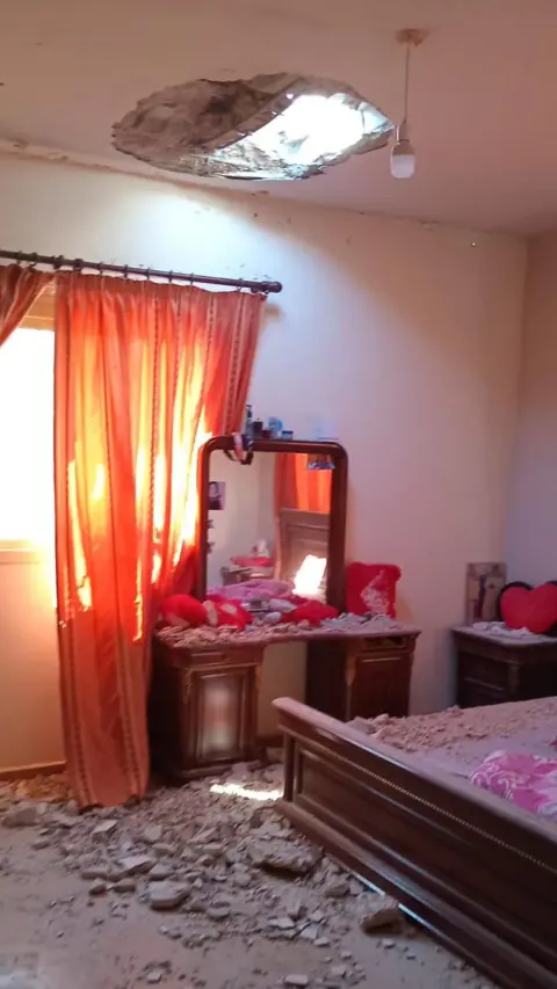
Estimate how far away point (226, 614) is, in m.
3.791
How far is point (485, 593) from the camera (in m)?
4.738
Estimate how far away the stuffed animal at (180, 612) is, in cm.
370.9
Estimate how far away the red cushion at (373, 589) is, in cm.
427.7
